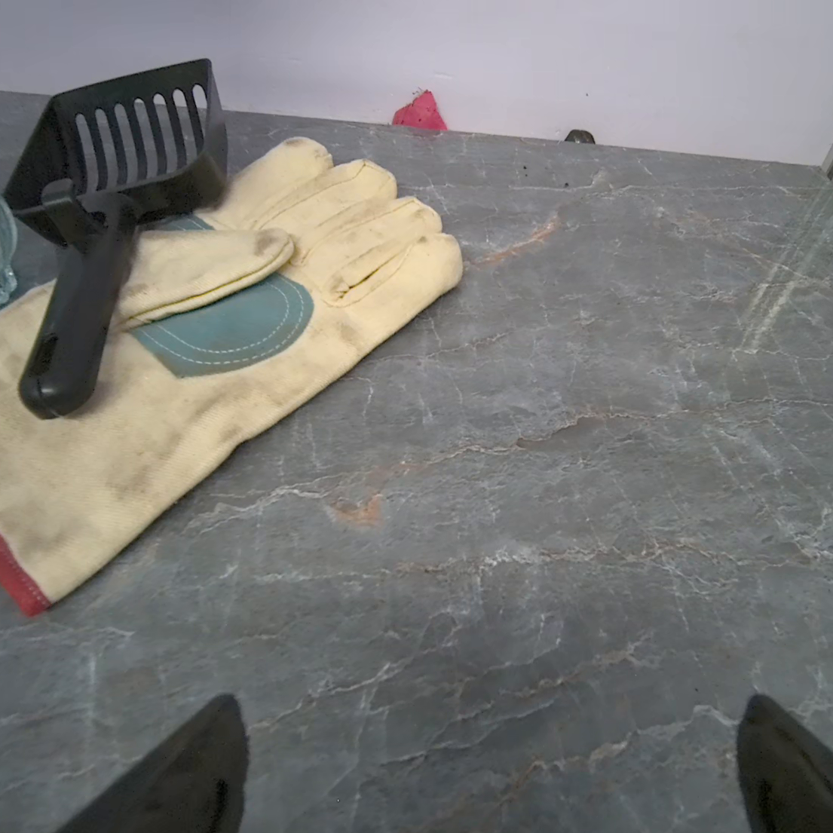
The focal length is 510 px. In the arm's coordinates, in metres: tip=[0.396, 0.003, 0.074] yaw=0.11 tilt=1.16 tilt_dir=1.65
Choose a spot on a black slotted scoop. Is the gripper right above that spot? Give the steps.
Black slotted scoop: at (127, 142)
Spot straight below the gripper: (473, 784)
Gap right in the picture ≈ -0.196 m
Gap up in the picture ≈ 0.271 m
Picture right, in the arm's axes = (cos(yaw), sin(yaw)) = (cos(0.11), sin(0.11)) = (0.994, 0.110)
Picture up, in the arm's axes = (-sin(yaw), cos(yaw)) = (-0.110, 0.994)
Move = gap right × picture right + gap up × picture up = -0.196 × (0.994, 0.110) + 0.271 × (-0.110, 0.994) = (-0.225, 0.248) m
Target = tip + move = (0.396, 0.003) + (-0.225, 0.248) = (0.171, 0.251) m
Distance to move = √((-0.225)² + 0.248²) = 0.335 m
Lined up (within 0.02 m)? 0.335 ≥ 0.02, so no
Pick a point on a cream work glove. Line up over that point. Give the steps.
Cream work glove: at (112, 470)
Spot straight below the gripper: (473, 784)
Gap right in the picture ≈ -0.125 m
Gap up in the picture ≈ 0.080 m
Picture right, in the arm's axes = (cos(yaw), sin(yaw)) = (cos(0.11), sin(0.11)) = (0.994, 0.110)
Picture up, in the arm's axes = (-sin(yaw), cos(yaw)) = (-0.110, 0.994)
Move = gap right × picture right + gap up × picture up = -0.125 × (0.994, 0.110) + 0.080 × (-0.110, 0.994) = (-0.133, 0.066) m
Target = tip + move = (0.396, 0.003) + (-0.133, 0.066) = (0.263, 0.069) m
Distance to move = √((-0.133)² + 0.066²) = 0.148 m
Lined up before moving (within 0.02 m)? 0.148 ≥ 0.02, so no
